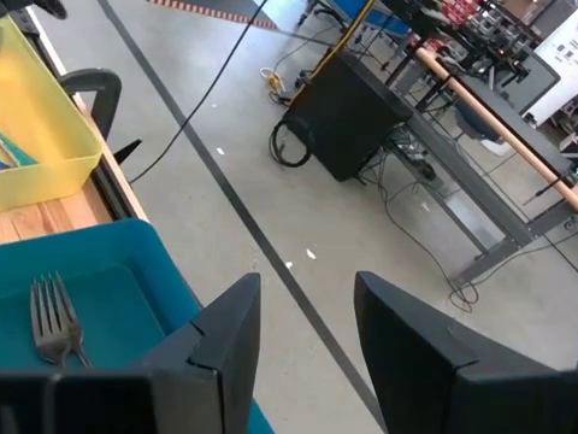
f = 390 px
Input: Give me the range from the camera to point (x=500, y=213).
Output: approx. 2.200 m
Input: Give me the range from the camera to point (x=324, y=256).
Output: approx. 1.955 m
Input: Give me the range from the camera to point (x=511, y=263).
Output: approx. 3.142 m
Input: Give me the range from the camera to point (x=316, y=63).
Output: approx. 3.466 m
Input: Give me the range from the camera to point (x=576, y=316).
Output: approx. 3.160 m
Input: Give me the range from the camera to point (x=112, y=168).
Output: approx. 0.455 m
